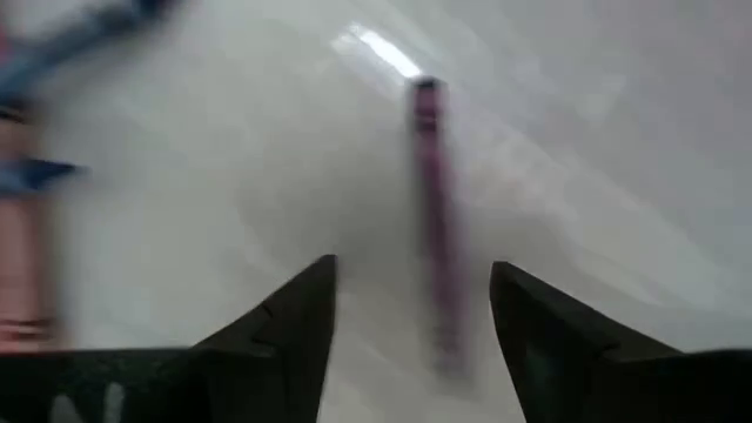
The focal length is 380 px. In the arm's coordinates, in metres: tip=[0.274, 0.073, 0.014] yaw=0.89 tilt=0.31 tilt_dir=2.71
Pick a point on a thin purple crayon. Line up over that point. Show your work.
Thin purple crayon: at (434, 212)
Spot straight below the gripper: (415, 278)
Offset right in the picture ~ 0.004 m
Offset up in the picture ~ 0.020 m
Picture right, in the arm's axes = (cos(yaw), sin(yaw)) = (cos(0.89), sin(0.89)) = (0.629, 0.777)
Picture up, in the arm's axes = (-sin(yaw), cos(yaw)) = (-0.777, 0.629)
Move = offset right * picture right + offset up * picture up = 0.004 * (0.629, 0.777) + 0.020 * (-0.777, 0.629) = (-0.013, 0.016) m
Target = tip + move = (0.274, 0.073) + (-0.013, 0.016) = (0.261, 0.089) m
Length of the move = sqrt((-0.013)**2 + 0.016**2) = 0.021 m
Lined up to begin with (within 0.02 m)? 0.021 >= 0.02, so no
